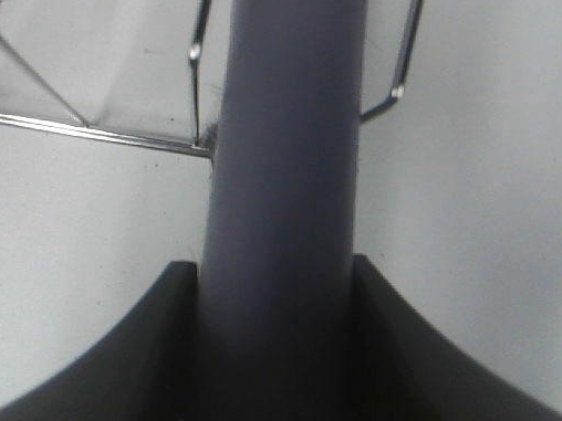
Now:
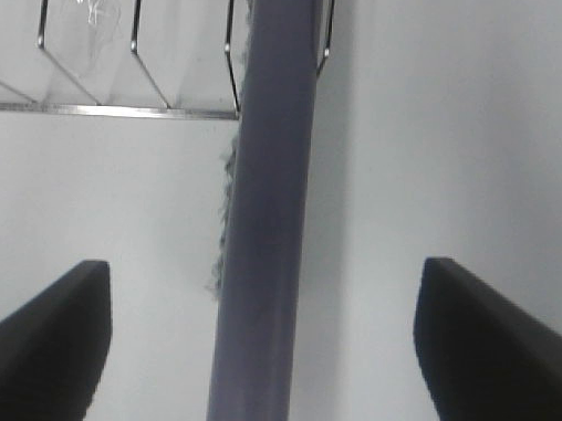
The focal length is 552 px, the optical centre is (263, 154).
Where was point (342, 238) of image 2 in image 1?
hidden
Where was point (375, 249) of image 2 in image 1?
hidden
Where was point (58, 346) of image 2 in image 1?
on the gripper
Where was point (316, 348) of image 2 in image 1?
out of view
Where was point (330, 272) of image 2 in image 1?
hidden
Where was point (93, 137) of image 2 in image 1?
out of view
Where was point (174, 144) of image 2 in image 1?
[88, 180]
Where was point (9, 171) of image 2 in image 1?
out of view
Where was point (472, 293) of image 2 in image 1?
on the gripper
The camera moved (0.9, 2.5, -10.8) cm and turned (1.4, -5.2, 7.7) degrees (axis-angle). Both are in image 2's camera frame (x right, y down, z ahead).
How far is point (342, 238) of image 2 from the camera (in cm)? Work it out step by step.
In image 1: hidden, so can't triangulate
Depth by eye ≈ 29.6 cm
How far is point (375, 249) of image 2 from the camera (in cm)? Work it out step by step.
In image 1: hidden, so can't triangulate
Depth by eye ≈ 29.6 cm
